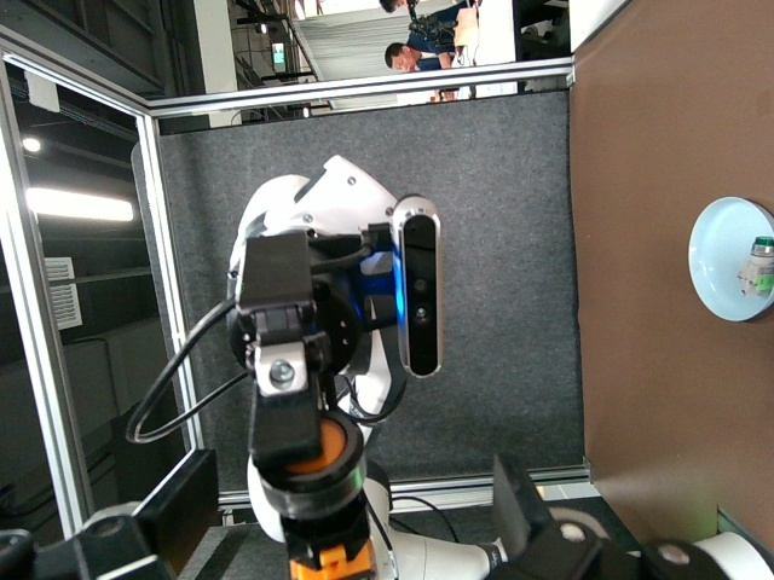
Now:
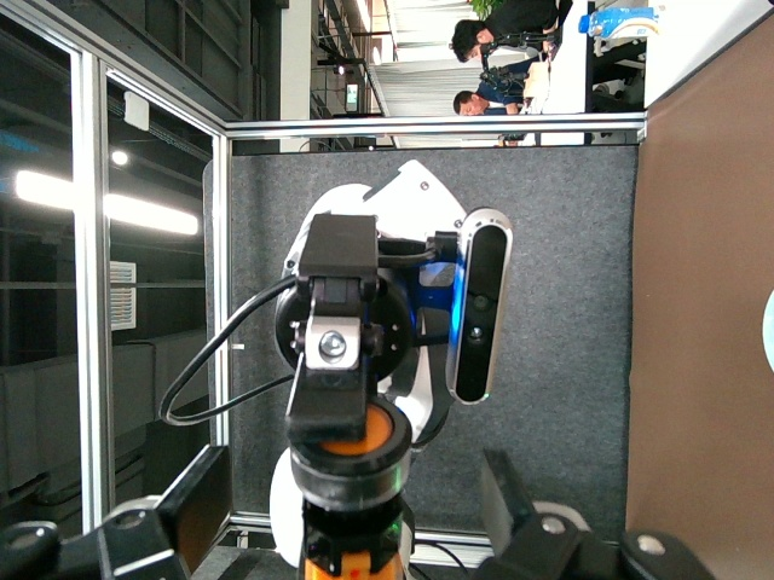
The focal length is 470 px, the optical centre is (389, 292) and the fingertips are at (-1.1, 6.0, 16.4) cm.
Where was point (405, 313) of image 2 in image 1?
[351, 309]
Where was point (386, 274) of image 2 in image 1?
[326, 278]
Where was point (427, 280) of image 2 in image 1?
[368, 269]
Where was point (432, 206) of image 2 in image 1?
[361, 198]
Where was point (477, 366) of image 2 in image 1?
[426, 343]
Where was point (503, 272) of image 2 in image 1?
[437, 255]
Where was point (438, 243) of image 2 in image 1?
[372, 236]
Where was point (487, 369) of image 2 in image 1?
[436, 344]
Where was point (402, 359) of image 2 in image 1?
[355, 348]
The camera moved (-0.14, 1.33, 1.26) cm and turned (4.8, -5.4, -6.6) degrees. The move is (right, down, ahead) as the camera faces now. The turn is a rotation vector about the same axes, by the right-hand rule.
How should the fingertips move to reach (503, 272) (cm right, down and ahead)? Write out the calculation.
Match in image 1: (437, 255)
Lens distortion: small
Without the rotation = (437, 255) rotated by (-4.8, 5.4, 6.6) degrees = (484, 303)
Shift in y = 303 - 272 = 31 px
Pixels from centre = 303 - 292 = 11 px
Depth = (focal length * move down - pixels from centre * move ahead) / shift = (470 * 1.33 - 11 * 1.26) / 31 = (625.1 - 13.86) / 31 = 611.24 / 31 = 19.7 cm
Right of the camera = (x - centre x) * depth / focal length = (503 - 389) * 19.7 / 470 = 4.8 cm
Down from the camera = (y - centre y) * depth / focal length = (272 - 292) * 19.7 / 470 = -0.8 cm
From the fingertips = (right, down, depth) - fingertips = (4.8, -0.8, 19.7) - (-1.1, 6.0, 16.4) = (5.9, -6.8, 3.3) cm
If I closed now, would that point be between the fingertips? no
